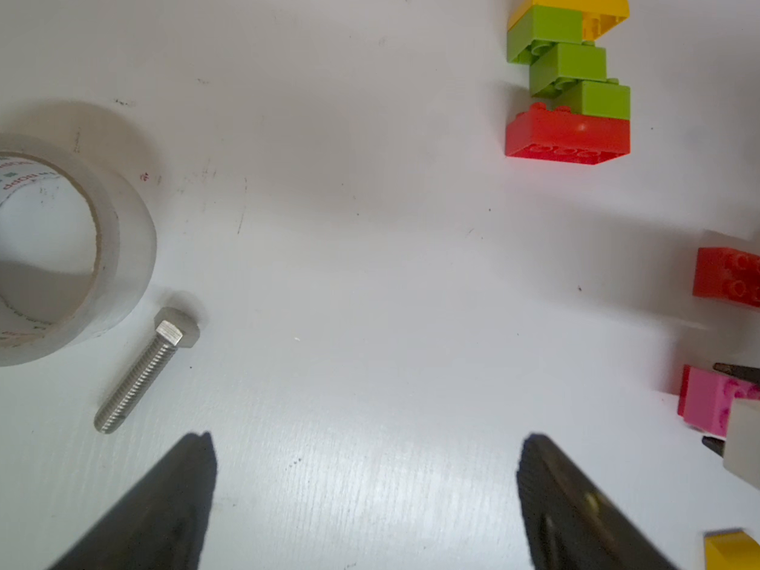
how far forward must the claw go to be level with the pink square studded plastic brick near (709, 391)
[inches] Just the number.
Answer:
4.6
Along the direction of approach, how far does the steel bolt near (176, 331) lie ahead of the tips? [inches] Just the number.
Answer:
3.9
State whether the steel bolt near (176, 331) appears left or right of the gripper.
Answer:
left
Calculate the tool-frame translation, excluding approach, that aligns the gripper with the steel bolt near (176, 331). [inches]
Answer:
left 3.8, down 1.9
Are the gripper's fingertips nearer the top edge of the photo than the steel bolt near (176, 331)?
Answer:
no
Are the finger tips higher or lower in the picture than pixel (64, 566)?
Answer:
higher
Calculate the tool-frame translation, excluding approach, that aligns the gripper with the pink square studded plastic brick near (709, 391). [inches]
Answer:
right 8.3, down 4.3
